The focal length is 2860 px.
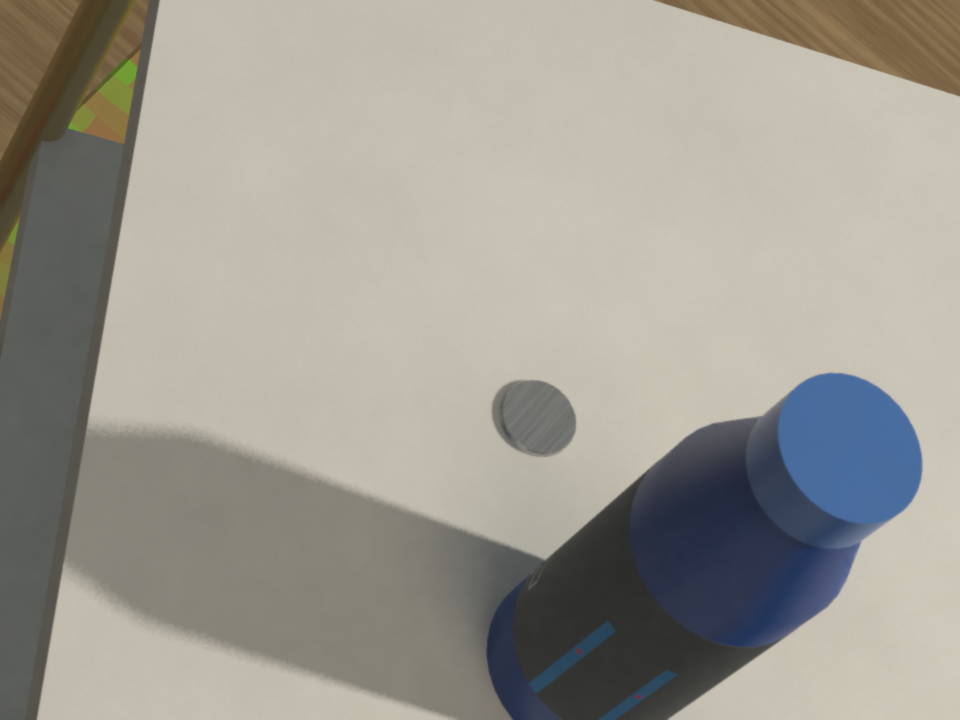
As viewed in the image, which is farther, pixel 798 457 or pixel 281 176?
pixel 281 176

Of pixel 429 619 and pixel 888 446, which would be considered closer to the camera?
pixel 888 446

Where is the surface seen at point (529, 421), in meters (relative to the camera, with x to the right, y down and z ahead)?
(0.011, 0.014, 0.648)

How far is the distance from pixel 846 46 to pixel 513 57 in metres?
1.448

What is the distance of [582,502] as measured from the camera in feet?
2.122

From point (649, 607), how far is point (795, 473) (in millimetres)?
55

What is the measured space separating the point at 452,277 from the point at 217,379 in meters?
0.066

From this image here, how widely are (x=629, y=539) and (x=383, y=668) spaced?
0.078 meters

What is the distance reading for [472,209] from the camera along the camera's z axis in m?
0.668

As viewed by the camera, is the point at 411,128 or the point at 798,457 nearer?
the point at 798,457

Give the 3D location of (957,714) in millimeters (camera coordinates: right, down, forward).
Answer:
(111, 82, 662)

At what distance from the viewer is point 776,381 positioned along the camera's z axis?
2.234ft

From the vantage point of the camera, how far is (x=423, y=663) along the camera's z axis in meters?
0.615

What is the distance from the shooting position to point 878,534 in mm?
674

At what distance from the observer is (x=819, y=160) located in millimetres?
714

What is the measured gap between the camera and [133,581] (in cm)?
59.7

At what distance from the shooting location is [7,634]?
72.6 centimetres

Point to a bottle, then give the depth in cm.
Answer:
[706,558], 54.0 cm
